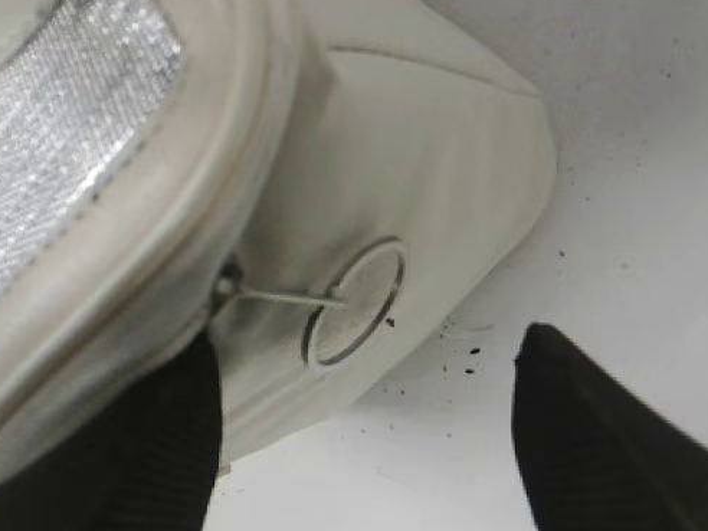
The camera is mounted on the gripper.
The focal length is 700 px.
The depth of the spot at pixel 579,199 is 19.0cm.
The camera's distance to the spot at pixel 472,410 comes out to 20.6cm.
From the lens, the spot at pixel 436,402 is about 21.2cm away.
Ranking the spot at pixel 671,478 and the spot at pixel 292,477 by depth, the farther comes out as the spot at pixel 292,477.
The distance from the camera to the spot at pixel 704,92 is 17.5cm.
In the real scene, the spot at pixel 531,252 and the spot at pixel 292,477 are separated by 10.8cm, point to point.
